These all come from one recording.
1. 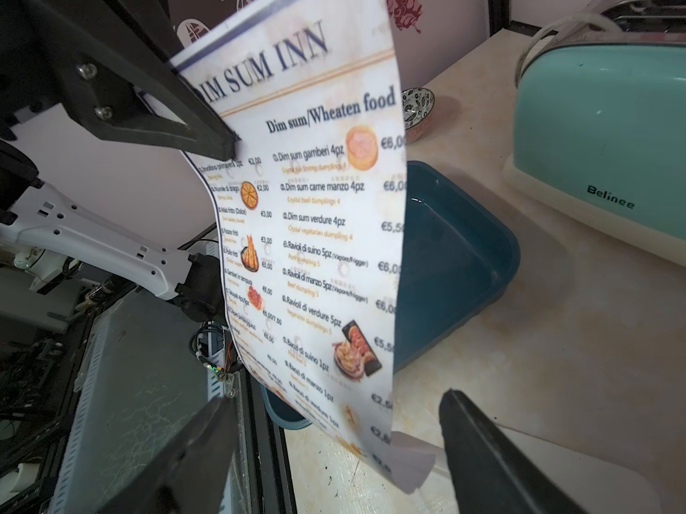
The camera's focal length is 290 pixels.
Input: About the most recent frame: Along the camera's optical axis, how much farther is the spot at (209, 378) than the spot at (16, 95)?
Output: Measured from the camera, the spot at (209, 378) sits behind the spot at (16, 95) by 0.396 m.
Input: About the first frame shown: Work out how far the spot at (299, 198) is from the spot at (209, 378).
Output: The straight-line distance between the spot at (299, 198) and the spot at (209, 378) is 0.503 m.
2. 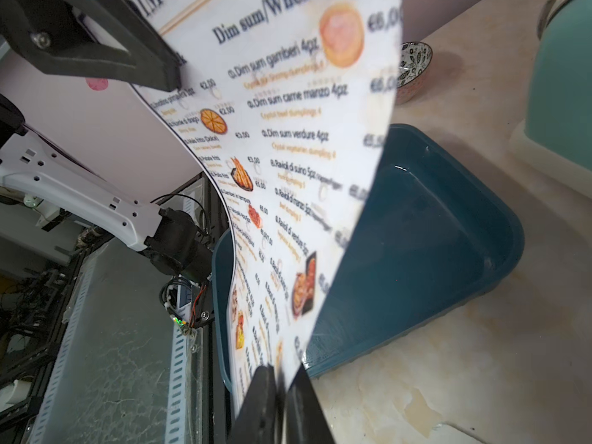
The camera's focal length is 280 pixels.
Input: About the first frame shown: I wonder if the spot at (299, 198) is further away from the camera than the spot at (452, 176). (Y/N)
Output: N
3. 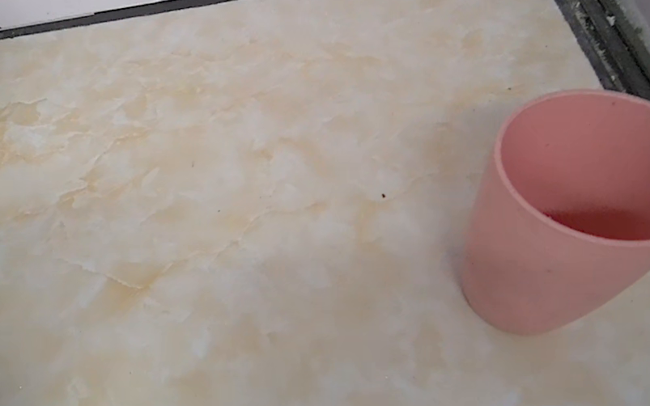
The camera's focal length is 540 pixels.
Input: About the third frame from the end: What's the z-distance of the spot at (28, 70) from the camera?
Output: The distance between the lens and the spot at (28, 70) is 0.120 m.
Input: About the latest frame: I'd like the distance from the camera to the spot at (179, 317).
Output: Judging by eye, the spot at (179, 317) is 0.327 m from the camera.
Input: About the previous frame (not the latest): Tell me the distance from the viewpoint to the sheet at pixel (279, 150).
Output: The sheet at pixel (279, 150) lies at roughly 0.113 m from the camera.
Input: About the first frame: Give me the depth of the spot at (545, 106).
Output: The camera is separated from the spot at (545, 106) by 0.305 m.
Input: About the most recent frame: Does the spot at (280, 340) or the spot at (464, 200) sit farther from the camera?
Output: Comparing the spot at (464, 200) and the spot at (280, 340), the more distant object is the spot at (464, 200).
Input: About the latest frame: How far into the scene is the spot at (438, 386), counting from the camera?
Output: The distance from the camera to the spot at (438, 386) is 0.317 m.
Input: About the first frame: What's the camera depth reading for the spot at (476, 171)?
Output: Along the camera's viewing axis, the spot at (476, 171) is 0.477 m out.
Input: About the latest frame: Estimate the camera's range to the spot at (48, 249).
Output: From where the picture was taken, the spot at (48, 249) is about 0.348 m away.
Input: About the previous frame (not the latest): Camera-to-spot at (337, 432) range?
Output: The camera is separated from the spot at (337, 432) by 0.319 m.
